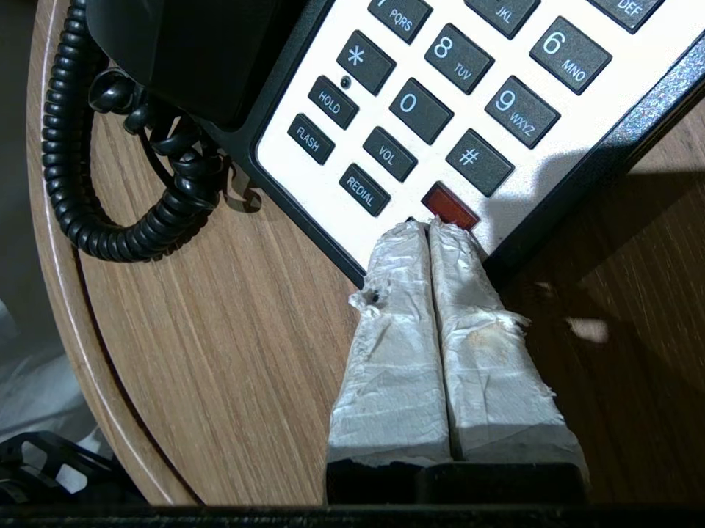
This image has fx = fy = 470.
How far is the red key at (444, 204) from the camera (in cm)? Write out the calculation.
True size ≈ 1.5 cm
Opposite edges: (429, 190), (471, 228)
Size in pixels = sqrt((471 - 429)^2 + (228 - 190)^2) = 57 px
Distance = focal length * true size / size in pixels = 470 * 1.5 / 57 = 12.4 cm
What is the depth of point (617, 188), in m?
0.141
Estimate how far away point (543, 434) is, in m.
0.077
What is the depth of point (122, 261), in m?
0.215
